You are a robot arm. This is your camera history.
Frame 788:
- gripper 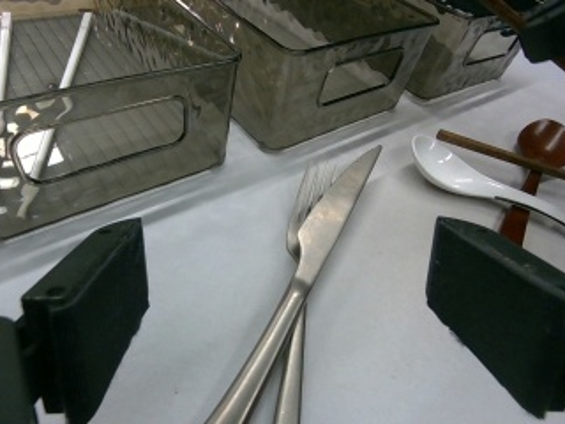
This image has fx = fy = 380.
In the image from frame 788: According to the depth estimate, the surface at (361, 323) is 19.8 centimeters from the camera.
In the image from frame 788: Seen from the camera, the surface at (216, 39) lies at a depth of 21.7 centimeters.
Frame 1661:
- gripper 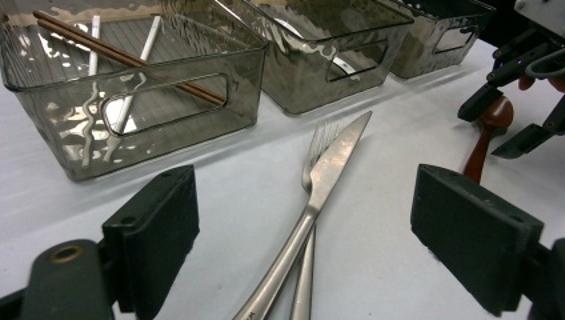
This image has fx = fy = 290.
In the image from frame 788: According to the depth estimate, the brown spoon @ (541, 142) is 32.1 centimeters from the camera.
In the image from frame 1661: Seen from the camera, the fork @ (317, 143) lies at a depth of 26.1 centimeters.
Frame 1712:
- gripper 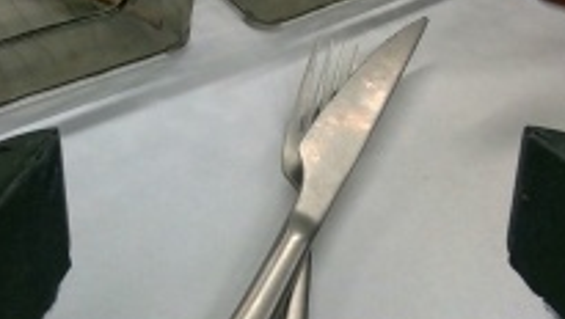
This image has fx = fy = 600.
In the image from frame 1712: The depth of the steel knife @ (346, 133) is 22.1 centimeters.
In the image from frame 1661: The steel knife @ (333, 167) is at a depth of 21.9 centimeters.
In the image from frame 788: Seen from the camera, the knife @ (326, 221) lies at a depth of 21.6 centimeters.
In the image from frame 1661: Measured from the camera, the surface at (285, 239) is 19.2 centimeters away.
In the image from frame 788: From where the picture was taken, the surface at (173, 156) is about 22.0 centimeters away.
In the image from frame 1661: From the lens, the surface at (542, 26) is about 24.3 centimeters away.
